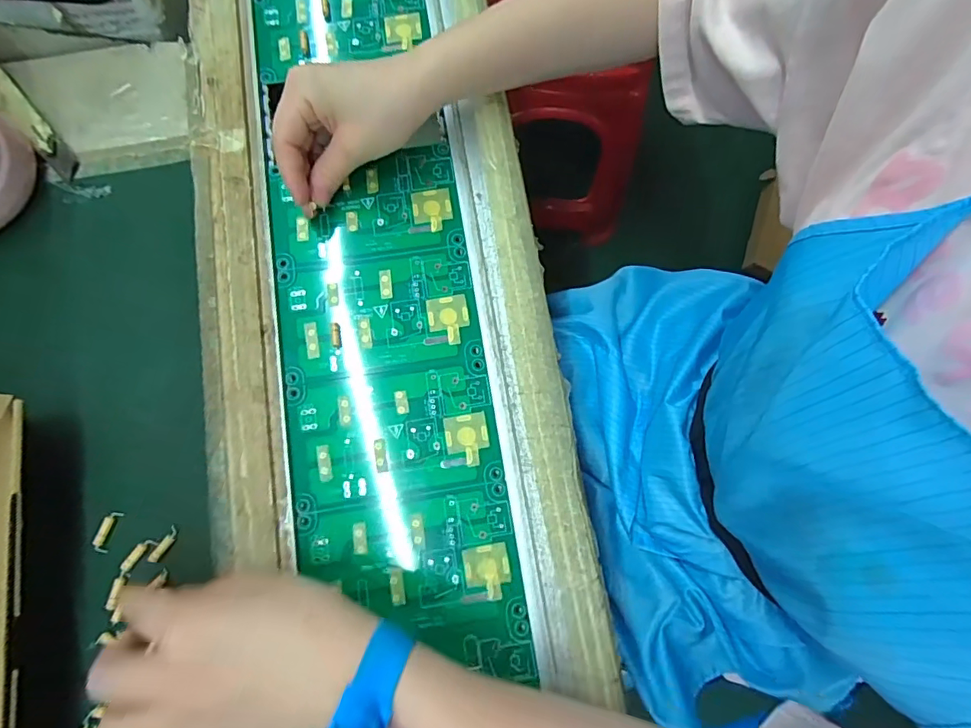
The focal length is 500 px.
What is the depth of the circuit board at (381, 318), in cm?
34.9
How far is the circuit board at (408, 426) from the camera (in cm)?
33.3
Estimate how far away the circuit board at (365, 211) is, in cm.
36.6
